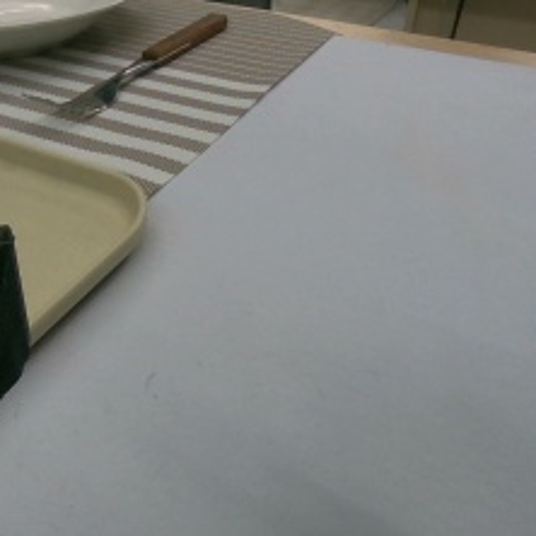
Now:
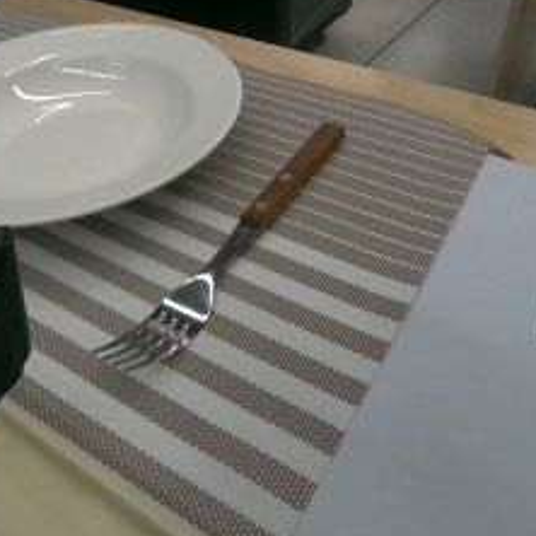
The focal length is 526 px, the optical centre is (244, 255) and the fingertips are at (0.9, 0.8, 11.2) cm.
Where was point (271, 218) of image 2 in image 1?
[166, 58]
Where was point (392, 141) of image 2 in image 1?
[263, 28]
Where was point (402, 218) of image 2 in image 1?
[264, 60]
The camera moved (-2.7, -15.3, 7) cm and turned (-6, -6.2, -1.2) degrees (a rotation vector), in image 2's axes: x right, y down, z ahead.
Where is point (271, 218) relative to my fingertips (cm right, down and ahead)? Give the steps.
Same point in image 1: (166, 58)
Lens distortion: small
Corrected for the turn = (166, 58) rotated by (6, 6.2, 1.2) degrees = (226, -6)
Disparity in y = -6 - 218 = -224 px
Pixels from centre = -6 - 255 = -261 px
Depth = (focal length · move down - pixels from centre · move ahead) / disparity = (526 · (-15.3) - (-261) · 7) / (-224) = (-8047.8 - (-1827)) / (-224) = -6220.8 / (-224) = 27.8 cm
Right of the camera = (x - centre x) · depth / focal length = (271 - 244) · 27.8 / 526 = 1.4 cm
Down from the camera = (y - centre y) · depth / focal length = (218 - 255) · 27.8 / 526 = -2.0 cm
From the fingertips = (right, down, depth) - fingertips = (1.4, -2.0, 27.8) - (0.9, 0.8, 11.2) = (0.5, -2.8, 16.6) cm
If I closed now, would that point be between the fingertips? no
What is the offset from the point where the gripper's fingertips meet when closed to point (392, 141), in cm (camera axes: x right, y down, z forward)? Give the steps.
Same point in image 1: (263, 28)
Lens distortion: small
Corrected for the turn = (263, 28) rotated by (6, 6.2, 1.2) degrees = (329, -43)
Disparity in y = -43 - 141 = -184 px
Pixels from centre = -43 - 255 = -298 px
Depth = (focal length · move down - pixels from centre · move ahead) / disparity = (526 · (-15.3) - (-298) · 7) / (-184) = (-8047.8 - (-2086)) / (-184) = -5961.8 / (-184) = 32.4 cm
Right of the camera = (x - centre x) · depth / focal length = (392 - 244) · 32.4 / 526 = 9.1 cm
Down from the camera = (y - centre y) · depth / focal length = (141 - 255) · 32.4 / 526 = -7.0 cm
From the fingertips = (right, down, depth) - fingertips = (9.1, -7.0, 32.4) - (0.9, 0.8, 11.2) = (8.2, -7.8, 21.2) cm
If I closed now, would that point be between the fingertips? no
